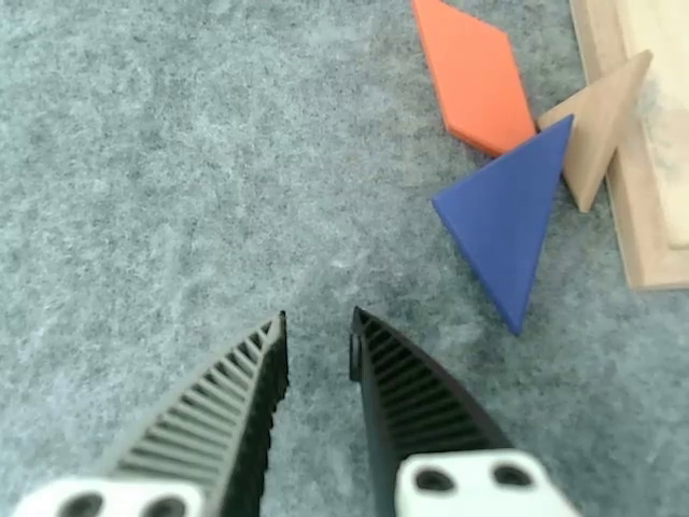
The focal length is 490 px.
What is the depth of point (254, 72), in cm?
17.2
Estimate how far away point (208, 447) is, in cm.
8.4
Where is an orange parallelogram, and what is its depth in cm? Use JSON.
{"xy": [473, 72], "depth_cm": 15.6}
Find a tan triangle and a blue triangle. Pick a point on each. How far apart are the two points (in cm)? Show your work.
Tan triangle: at (599, 124), depth ≈ 14.6 cm
Blue triangle: at (510, 218), depth ≈ 14.3 cm
Offset across the image ≈ 3.9 cm
Depth offset = 14.6 - 14.3 = 0.3 cm
Straight-line distance = sqrt(offset across the image^2 + depth offset^2) = sqrt(3.9^2 + 0.3^2) = 3.9 cm
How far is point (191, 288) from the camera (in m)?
0.155
